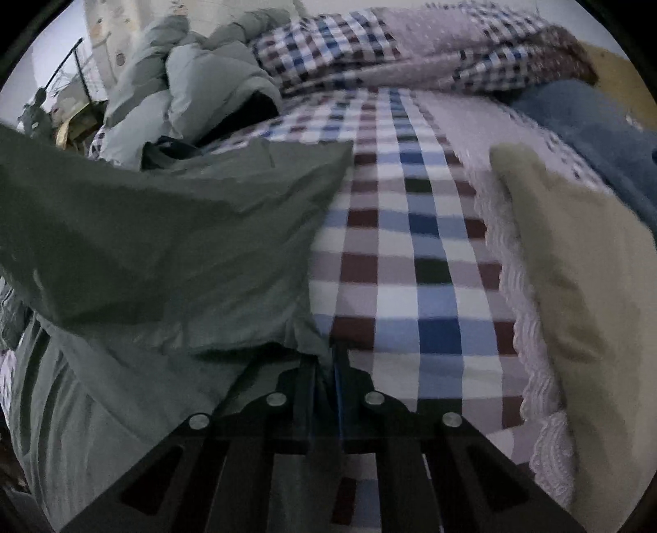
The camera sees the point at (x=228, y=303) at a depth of 14.8 cm.
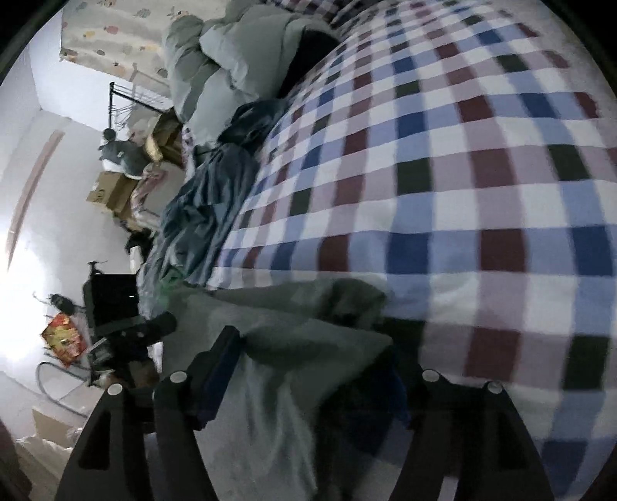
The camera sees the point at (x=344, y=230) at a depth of 14.8 cm.
